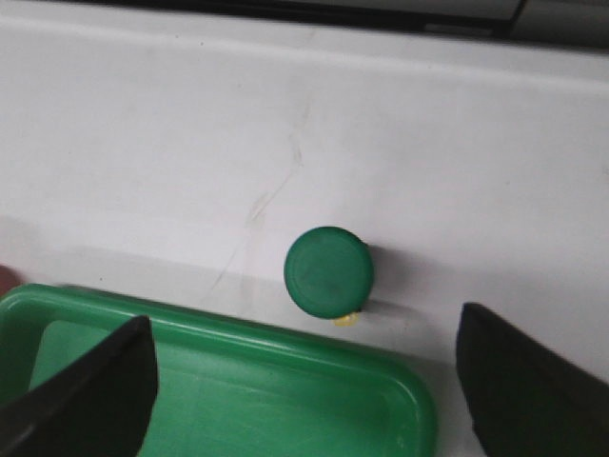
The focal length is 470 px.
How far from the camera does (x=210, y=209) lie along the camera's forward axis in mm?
288

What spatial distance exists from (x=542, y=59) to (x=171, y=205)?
0.782 feet

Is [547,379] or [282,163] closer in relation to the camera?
[547,379]

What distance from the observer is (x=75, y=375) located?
8.6cm

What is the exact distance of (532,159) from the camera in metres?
0.27

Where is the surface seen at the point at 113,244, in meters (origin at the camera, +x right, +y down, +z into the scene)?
(-0.116, 0.017, 0.292)

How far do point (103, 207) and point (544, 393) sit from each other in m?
0.28

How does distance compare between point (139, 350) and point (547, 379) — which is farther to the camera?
point (139, 350)

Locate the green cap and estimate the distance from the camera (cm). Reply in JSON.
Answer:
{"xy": [330, 271], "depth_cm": 19.8}

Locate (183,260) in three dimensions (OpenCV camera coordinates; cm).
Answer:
(-7.2, 2.6, 28.4)

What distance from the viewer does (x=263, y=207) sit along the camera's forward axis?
28.4 cm

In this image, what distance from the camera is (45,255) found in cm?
29.6

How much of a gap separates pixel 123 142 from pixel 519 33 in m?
0.25

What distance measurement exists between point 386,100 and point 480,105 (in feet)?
0.18

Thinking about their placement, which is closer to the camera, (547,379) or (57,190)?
(547,379)

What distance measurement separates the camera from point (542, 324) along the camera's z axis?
0.833ft

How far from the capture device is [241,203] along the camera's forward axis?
0.941 ft

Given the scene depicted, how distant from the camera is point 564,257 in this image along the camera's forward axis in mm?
258
